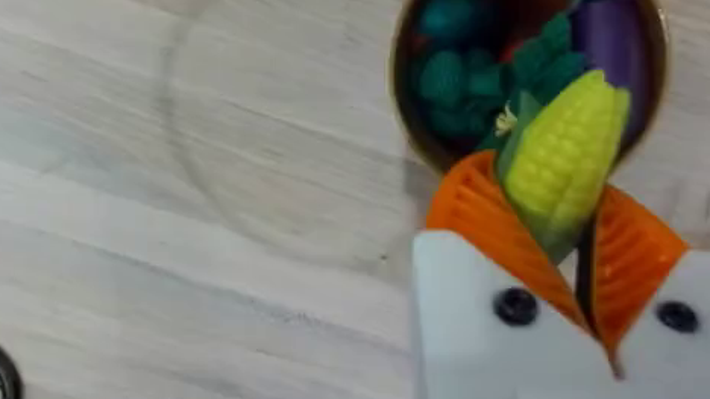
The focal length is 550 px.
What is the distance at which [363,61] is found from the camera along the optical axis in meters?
0.376

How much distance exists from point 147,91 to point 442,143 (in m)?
0.213

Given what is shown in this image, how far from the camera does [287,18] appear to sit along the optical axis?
378 mm

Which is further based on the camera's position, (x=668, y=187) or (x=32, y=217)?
(x=32, y=217)

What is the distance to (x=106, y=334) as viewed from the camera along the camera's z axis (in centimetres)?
43.0

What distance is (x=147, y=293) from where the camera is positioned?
16.56 inches

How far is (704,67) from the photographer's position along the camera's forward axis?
34.9cm

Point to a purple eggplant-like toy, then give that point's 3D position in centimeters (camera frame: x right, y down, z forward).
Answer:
[612,41], at (13.5, -8.3, 27.9)

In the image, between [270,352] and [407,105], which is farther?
[270,352]

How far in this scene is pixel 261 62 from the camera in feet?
1.249

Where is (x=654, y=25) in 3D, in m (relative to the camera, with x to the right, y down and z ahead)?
(0.160, -0.093, 0.282)

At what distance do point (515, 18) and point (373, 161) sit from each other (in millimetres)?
131

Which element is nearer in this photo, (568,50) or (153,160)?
(568,50)

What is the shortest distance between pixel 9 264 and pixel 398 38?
34.0cm

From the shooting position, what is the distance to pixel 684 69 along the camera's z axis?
35.1 cm

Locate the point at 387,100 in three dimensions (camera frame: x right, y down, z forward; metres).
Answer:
(0.023, -0.068, 0.377)

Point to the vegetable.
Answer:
(566, 155)

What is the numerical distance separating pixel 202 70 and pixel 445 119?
181 millimetres

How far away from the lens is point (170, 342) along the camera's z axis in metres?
0.425
